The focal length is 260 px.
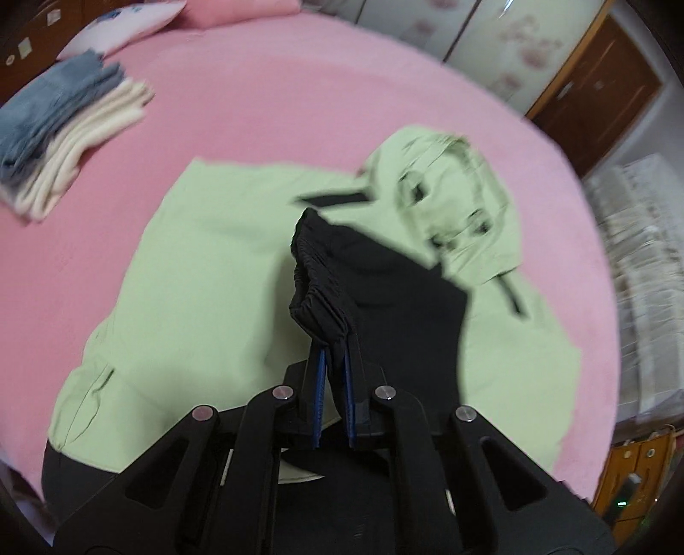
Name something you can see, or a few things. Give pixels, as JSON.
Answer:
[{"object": "wooden door", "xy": [599, 90]}, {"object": "pink bed", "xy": [278, 120]}]

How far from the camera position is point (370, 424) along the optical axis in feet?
0.214

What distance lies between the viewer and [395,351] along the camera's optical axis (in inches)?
7.89

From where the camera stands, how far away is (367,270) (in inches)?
8.09

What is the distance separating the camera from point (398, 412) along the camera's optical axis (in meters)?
0.065

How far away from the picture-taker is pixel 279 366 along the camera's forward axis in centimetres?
18.2

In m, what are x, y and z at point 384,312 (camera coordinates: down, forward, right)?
(0.025, 0.206, 0.036)

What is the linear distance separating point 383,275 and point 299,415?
0.516ft

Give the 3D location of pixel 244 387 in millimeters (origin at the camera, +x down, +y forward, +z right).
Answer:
(77, 170, -68)

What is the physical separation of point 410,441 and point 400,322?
160mm

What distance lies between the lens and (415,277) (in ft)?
0.748

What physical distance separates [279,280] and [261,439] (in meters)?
0.162

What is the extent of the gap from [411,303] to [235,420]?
18.1 cm

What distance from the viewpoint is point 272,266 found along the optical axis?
213 millimetres

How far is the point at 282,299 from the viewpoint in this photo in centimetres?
20.3
